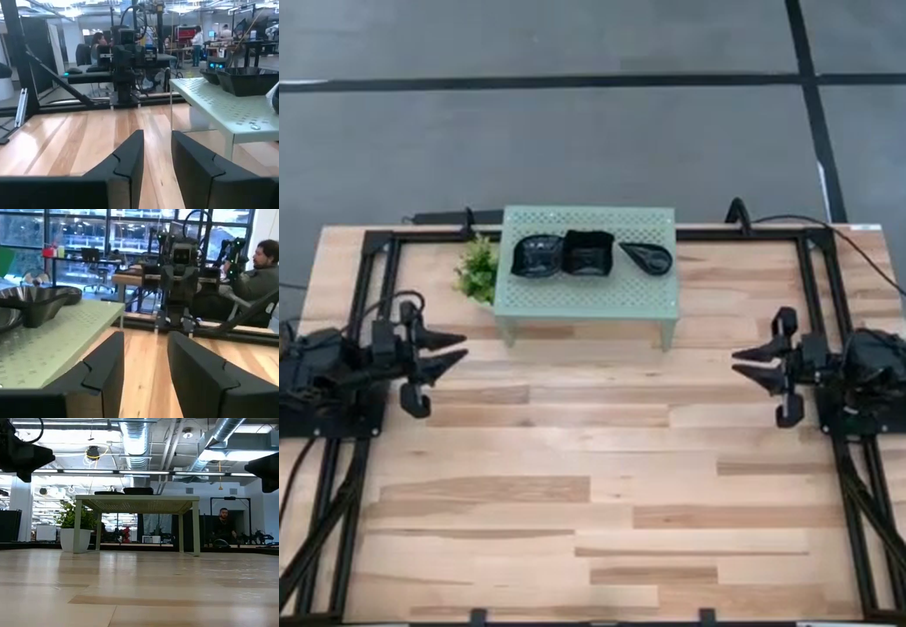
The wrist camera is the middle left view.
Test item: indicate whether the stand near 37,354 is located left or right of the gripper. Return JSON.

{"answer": "left"}

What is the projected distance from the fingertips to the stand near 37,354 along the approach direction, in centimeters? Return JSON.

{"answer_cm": 10.9}

